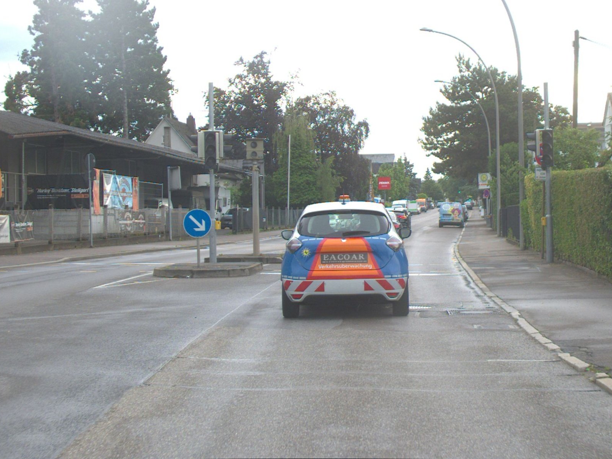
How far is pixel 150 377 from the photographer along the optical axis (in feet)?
36.6

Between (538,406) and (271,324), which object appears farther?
(271,324)

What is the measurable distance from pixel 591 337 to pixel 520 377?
10.9ft

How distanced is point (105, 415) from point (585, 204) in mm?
19757

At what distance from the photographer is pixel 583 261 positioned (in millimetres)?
28320

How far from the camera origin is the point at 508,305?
730 inches

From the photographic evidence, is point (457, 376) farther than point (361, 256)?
No

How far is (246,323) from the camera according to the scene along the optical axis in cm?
1640

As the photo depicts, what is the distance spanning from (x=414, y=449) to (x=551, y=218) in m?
27.1

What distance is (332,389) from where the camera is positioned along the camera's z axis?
34.7ft

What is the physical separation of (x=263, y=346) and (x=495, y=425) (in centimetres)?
520

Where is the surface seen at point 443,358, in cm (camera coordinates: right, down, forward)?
(136, 126, 1294)

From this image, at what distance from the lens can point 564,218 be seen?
3134 cm

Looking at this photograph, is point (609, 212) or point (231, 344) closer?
point (231, 344)

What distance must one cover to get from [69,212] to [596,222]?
94.0 feet

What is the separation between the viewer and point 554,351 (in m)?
13.3

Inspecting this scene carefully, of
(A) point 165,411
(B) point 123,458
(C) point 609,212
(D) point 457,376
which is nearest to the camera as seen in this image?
(B) point 123,458

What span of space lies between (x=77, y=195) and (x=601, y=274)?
2952 cm

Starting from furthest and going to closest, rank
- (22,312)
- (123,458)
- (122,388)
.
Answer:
1. (22,312)
2. (122,388)
3. (123,458)

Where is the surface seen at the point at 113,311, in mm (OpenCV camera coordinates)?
(-2639, 1113, 17954)

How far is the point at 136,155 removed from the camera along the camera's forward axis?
6417 centimetres

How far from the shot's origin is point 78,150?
60.8 meters

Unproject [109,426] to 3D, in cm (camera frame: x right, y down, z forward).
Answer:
(-131, 130, 875)
